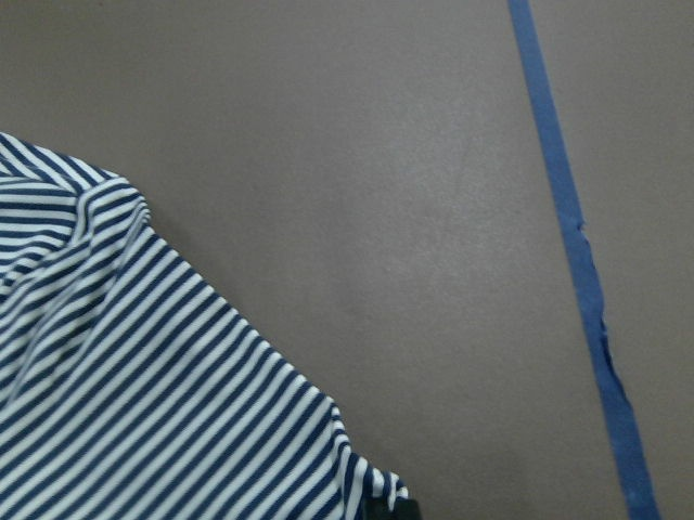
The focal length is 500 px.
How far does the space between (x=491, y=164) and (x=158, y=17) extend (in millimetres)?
191

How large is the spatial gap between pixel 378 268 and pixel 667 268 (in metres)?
0.11

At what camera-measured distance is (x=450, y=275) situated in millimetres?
198

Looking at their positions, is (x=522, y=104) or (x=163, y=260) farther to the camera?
(x=522, y=104)

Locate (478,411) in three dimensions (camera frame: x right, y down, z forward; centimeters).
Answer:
(4.6, 5.4, 17.7)

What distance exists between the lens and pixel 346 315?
0.634ft

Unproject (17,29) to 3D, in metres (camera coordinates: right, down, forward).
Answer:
(-0.178, -0.123, 0.268)

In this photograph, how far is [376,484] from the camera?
0.16 meters

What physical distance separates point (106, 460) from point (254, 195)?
4.55 inches

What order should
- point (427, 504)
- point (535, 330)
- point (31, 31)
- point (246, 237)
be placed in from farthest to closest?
point (31, 31) → point (246, 237) → point (535, 330) → point (427, 504)

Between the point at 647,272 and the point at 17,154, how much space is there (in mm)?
271

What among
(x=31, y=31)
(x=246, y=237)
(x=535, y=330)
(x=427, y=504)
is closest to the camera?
(x=427, y=504)

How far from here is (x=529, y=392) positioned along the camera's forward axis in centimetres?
17.8

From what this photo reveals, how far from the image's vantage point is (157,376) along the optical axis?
0.18m

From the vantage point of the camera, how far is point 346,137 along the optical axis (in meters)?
0.23

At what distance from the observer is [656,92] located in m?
0.23

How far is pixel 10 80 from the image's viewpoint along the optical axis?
25.3 cm

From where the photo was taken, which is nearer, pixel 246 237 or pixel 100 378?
pixel 100 378

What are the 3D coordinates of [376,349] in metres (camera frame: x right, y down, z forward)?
(0.011, 0.034, 0.187)

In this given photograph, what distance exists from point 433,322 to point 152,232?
11.8cm

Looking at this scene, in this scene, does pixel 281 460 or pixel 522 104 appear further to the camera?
pixel 522 104

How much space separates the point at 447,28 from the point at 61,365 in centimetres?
22.9

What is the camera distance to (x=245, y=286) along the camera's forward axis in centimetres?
20.1
